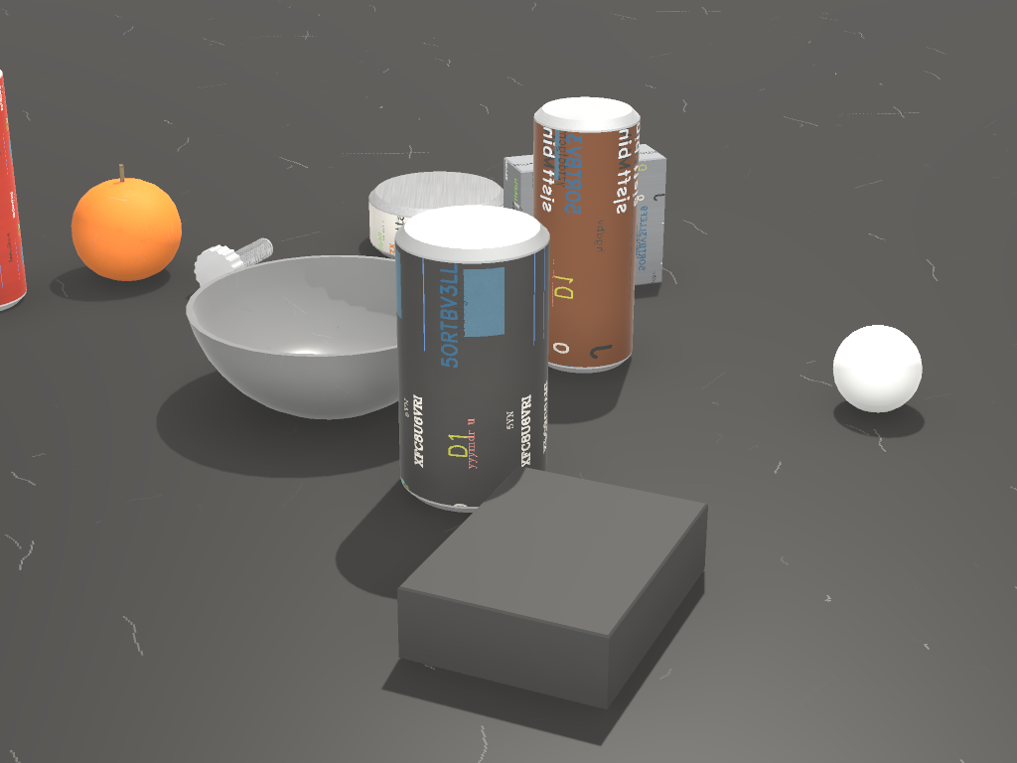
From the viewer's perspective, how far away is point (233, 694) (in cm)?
64.8

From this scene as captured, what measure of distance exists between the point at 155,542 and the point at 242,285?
0.663 feet

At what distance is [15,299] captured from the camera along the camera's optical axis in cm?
100.0

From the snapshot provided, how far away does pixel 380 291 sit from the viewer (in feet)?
3.06

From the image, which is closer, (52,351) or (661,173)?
(52,351)

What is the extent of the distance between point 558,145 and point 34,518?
306mm

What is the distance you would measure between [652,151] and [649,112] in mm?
378

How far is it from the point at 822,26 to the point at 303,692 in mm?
1183

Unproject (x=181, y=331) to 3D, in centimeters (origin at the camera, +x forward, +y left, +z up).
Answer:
(97.2, 17.9, 2.7)

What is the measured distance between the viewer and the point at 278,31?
1.65m

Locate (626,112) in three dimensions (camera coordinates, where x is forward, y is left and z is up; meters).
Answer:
(0.880, -0.058, 0.133)

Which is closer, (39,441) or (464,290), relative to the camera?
(464,290)

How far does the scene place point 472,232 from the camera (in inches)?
29.47

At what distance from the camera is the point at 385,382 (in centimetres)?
83.5

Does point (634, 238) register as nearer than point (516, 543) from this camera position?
No

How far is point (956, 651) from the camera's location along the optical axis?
67.7cm

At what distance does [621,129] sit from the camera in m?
0.87
